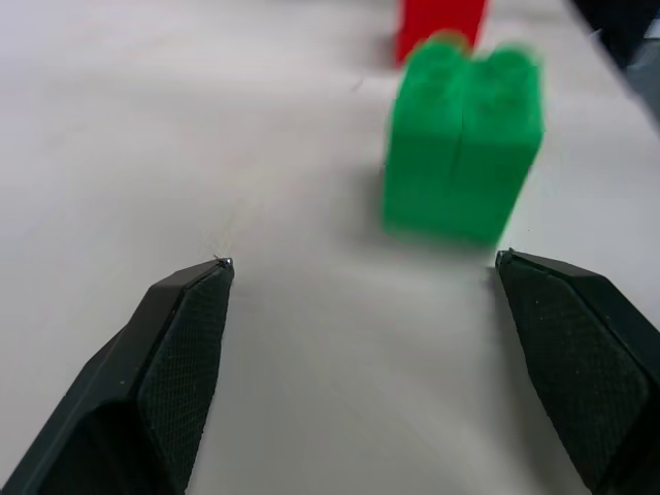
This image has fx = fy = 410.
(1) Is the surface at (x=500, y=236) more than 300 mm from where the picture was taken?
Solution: no
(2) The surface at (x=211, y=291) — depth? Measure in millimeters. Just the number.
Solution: 88
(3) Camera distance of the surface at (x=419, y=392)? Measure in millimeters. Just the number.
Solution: 87
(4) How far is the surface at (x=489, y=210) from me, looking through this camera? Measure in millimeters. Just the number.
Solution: 101
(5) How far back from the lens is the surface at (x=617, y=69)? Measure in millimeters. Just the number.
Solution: 167
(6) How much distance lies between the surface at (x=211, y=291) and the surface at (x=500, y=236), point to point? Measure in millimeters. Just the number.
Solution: 74
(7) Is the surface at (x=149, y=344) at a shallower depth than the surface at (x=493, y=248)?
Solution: yes
